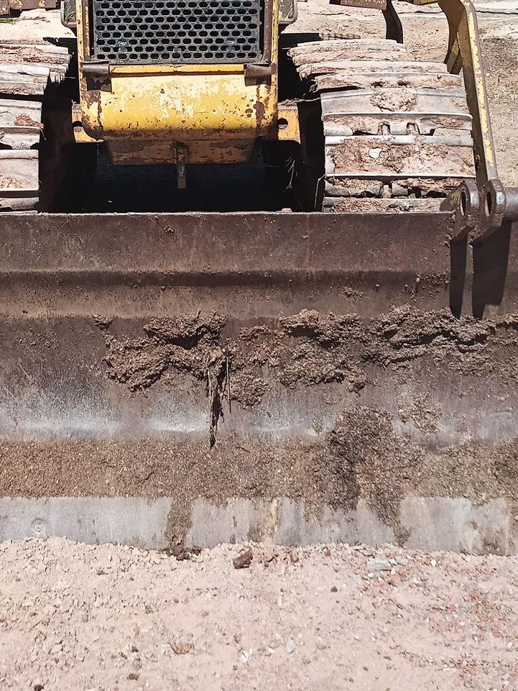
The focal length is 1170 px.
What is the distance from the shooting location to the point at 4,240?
371 cm

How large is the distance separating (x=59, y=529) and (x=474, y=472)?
4.40 feet

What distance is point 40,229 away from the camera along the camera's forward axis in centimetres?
369

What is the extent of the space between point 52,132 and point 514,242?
74.8 inches

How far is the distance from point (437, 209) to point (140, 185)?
9.06 ft

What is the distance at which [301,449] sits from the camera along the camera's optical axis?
391cm

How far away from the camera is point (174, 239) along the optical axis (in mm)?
3726

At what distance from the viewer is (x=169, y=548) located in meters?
3.72

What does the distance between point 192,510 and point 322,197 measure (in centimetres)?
124

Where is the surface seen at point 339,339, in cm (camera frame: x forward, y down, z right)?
(391, -2, 26)

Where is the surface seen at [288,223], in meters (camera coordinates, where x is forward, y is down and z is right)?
(3.71, -0.39, 0.09)

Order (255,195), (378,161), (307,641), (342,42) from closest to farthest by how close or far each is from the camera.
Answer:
1. (307,641)
2. (378,161)
3. (342,42)
4. (255,195)

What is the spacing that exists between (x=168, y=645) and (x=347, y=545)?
710 mm

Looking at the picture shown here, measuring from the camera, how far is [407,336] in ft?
12.8

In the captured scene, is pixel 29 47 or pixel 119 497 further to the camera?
pixel 29 47

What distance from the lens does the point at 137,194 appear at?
20.5 ft

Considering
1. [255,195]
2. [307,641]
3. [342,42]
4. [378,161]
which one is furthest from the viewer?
[255,195]

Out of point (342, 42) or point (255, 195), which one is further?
point (255, 195)

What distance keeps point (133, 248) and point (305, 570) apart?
1.13m

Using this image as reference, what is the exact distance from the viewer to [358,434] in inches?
154

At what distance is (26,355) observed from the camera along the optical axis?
12.8ft

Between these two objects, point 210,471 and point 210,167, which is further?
point 210,167

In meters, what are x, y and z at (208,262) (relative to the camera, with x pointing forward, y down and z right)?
(3.77, -0.27, -0.16)
